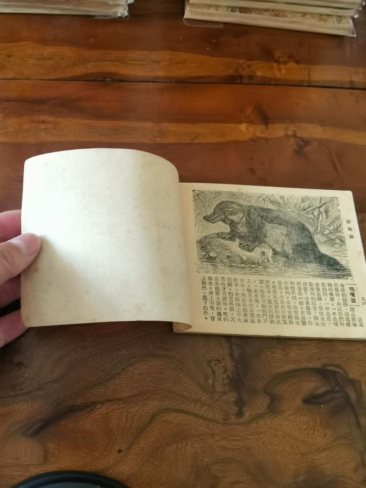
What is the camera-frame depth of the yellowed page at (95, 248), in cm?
24.9
